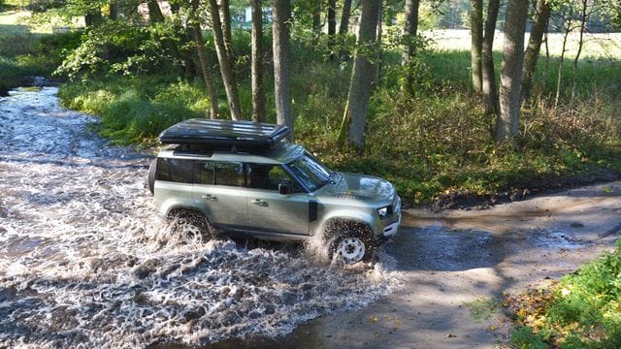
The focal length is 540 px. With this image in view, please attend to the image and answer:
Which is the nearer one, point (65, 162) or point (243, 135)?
point (243, 135)

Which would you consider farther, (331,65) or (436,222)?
(331,65)

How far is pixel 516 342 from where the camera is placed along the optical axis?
6.57 m

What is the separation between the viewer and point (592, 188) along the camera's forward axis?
12930mm

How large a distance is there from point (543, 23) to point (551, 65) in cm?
570

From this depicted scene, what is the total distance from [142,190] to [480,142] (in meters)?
8.85

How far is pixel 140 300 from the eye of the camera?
8.42 m

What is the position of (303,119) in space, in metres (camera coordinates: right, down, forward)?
(-0.22, -1.63, 16.02)

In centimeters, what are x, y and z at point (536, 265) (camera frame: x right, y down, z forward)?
(390, 157, 930)

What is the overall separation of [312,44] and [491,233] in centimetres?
598

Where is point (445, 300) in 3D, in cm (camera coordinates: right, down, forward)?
(205, 191, 816)

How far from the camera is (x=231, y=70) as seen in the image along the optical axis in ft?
50.8

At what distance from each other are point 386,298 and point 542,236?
418 centimetres

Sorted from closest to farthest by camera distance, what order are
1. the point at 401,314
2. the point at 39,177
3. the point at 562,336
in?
the point at 562,336 < the point at 401,314 < the point at 39,177

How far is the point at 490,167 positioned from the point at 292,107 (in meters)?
6.52

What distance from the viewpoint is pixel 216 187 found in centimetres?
965

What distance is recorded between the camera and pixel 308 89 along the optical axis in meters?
18.5

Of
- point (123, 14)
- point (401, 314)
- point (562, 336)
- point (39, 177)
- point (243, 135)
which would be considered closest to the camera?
point (562, 336)

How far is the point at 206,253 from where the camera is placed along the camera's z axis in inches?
382

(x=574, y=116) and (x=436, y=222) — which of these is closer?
(x=436, y=222)

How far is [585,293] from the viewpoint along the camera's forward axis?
712cm

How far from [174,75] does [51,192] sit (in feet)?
38.4

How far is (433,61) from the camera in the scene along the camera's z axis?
68.5 feet
